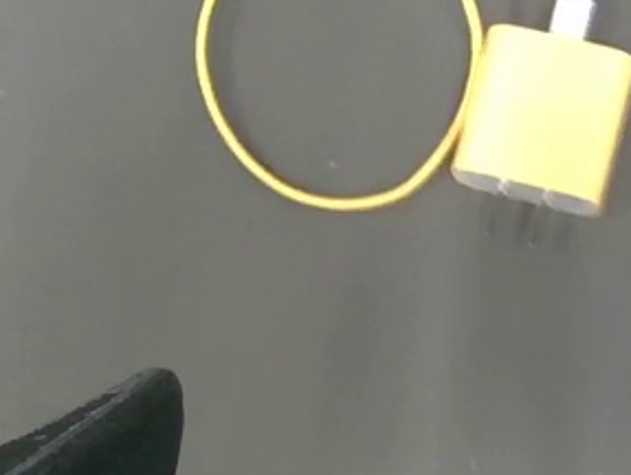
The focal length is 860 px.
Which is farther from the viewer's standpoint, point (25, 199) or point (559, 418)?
point (25, 199)

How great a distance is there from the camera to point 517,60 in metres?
0.23

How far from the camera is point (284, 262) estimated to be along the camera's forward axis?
10.45 inches

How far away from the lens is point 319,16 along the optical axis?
0.898ft

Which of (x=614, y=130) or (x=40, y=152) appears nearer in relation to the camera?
(x=614, y=130)

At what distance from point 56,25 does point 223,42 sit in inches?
2.23

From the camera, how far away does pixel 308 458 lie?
0.837ft

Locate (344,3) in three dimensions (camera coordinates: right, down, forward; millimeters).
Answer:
(9, -73, 273)

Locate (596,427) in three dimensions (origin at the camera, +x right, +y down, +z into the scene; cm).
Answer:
(8.0, 5.4, 23.6)

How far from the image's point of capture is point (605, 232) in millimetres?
243

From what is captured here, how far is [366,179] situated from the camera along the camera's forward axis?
0.26m

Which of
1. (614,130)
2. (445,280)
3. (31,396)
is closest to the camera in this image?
(614,130)

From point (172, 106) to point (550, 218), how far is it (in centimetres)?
12.3

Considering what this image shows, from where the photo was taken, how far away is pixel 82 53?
29.1 centimetres

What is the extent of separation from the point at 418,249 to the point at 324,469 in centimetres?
7.0

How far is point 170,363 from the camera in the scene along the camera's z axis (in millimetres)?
270

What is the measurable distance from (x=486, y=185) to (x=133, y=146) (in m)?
0.11

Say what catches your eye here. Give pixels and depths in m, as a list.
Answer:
- plug (548, 124): 0.227 m
